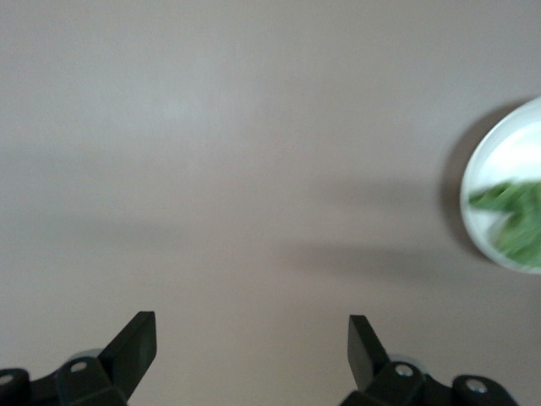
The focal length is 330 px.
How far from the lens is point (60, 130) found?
405mm

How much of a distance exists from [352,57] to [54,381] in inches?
15.08

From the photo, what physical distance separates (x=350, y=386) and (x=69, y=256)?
42.1cm

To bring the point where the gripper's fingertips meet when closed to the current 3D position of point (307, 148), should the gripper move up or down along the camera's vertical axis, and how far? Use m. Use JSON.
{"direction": "up", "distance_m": 0.132}

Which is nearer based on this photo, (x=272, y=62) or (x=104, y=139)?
(x=272, y=62)

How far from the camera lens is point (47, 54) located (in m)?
0.388

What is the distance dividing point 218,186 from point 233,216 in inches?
1.64

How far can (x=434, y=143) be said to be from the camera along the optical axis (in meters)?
0.383

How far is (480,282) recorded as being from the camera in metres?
0.412

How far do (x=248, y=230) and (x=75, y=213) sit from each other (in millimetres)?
229

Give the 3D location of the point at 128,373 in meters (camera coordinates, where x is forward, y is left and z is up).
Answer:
(0.124, 0.055, -0.064)

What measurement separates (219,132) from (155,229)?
0.492 feet

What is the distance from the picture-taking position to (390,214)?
40.1 cm

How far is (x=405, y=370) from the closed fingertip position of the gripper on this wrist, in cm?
8.1

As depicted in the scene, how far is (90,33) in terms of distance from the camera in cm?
38.1

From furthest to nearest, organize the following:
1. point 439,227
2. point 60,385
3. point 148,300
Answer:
point 148,300, point 439,227, point 60,385

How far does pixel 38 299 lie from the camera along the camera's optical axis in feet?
1.483

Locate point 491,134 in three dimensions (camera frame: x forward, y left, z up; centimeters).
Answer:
(36.2, -24.3, 8.0)

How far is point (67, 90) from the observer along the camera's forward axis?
15.57 inches

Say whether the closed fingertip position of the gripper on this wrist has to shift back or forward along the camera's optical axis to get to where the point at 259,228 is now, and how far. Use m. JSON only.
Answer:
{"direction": "forward", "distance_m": 0.250}

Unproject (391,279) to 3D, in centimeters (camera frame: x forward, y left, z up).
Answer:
(41.7, -15.2, -9.3)

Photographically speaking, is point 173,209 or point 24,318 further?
point 24,318

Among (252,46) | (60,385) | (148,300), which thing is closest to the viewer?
(60,385)

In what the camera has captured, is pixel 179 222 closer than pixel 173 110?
No

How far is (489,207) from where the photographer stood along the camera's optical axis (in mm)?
378

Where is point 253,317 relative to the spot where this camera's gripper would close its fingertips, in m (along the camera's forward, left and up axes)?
(0.274, 0.016, -0.086)

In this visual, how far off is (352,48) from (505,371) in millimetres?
459
